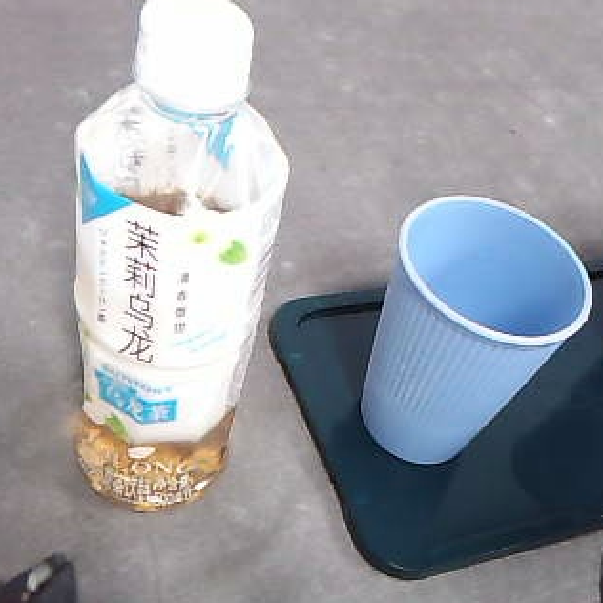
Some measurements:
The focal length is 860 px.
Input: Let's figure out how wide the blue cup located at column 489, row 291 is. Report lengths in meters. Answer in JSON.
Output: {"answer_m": 0.07}
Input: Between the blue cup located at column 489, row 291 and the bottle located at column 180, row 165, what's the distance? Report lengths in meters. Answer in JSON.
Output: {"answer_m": 0.20}
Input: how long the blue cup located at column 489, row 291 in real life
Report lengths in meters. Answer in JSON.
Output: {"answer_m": 0.12}
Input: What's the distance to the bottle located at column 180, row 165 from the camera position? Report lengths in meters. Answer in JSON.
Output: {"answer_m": 0.24}
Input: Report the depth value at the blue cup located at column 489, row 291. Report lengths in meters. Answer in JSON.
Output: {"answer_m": 0.40}
